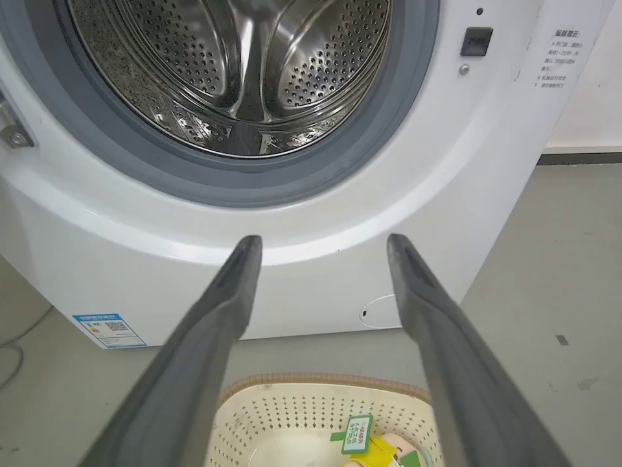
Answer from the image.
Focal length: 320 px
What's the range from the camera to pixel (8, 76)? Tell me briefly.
The photo places pixel (8, 76) at a depth of 0.260 meters.

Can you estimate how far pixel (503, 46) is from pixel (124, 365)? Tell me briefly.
Going straight from pixel (124, 365) to pixel (503, 46) covers 0.701 meters.

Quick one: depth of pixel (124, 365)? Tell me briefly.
The depth of pixel (124, 365) is 0.569 meters.

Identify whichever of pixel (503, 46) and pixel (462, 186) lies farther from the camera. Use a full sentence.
In this photo, of pixel (503, 46) and pixel (462, 186), the more distant one is pixel (462, 186).

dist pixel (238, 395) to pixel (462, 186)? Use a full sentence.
Measured in 3D, the distance from pixel (238, 395) to pixel (462, 186) is 0.355 meters.

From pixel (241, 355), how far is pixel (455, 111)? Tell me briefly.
The estimated distance from pixel (455, 111) to pixel (241, 355) is 0.503 meters.

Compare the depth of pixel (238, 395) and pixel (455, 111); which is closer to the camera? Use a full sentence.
Looking at pixel (238, 395) and pixel (455, 111), what sits nearer the lens is pixel (455, 111).

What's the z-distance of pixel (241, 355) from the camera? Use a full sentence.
From where the picture was taken, pixel (241, 355) is about 0.567 meters away.

